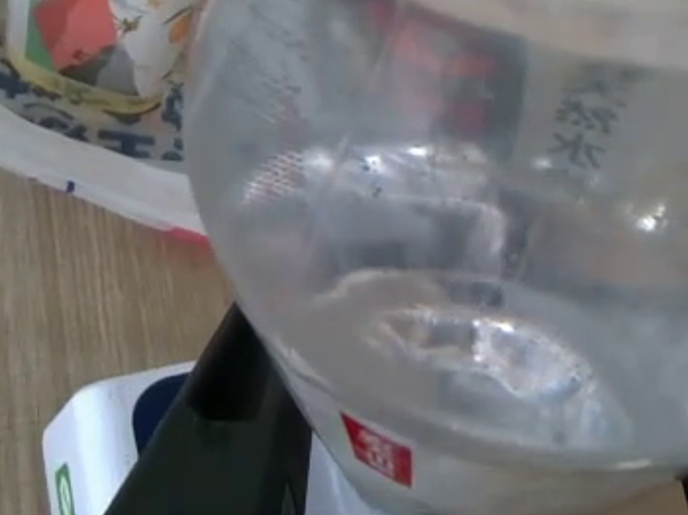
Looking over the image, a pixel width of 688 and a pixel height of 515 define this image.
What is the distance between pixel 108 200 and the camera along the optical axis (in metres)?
0.22

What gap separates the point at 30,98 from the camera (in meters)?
0.27

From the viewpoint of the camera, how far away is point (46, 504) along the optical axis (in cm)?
20.7

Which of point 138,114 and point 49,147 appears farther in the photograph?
point 138,114

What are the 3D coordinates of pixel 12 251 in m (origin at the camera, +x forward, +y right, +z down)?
(0.238, -0.115, -0.002)

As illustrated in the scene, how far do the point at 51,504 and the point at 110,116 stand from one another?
15.5 cm

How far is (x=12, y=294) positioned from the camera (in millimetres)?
231

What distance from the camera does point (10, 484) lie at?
0.674 ft

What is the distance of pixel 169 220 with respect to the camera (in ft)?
0.70

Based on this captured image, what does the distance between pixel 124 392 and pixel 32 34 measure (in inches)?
5.81

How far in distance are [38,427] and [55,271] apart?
0.184 feet

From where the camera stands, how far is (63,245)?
0.25 meters

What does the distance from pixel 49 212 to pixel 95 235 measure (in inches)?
0.69

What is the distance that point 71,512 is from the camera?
18.2cm

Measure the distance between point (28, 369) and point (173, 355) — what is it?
47 mm

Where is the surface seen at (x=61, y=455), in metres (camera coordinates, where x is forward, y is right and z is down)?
(0.189, -0.078, 0.056)

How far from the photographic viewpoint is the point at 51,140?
0.690ft

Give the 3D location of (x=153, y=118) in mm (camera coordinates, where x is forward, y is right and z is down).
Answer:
(287, -81, -60)

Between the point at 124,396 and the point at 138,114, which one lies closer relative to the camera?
the point at 124,396

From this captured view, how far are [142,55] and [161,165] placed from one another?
0.04 m
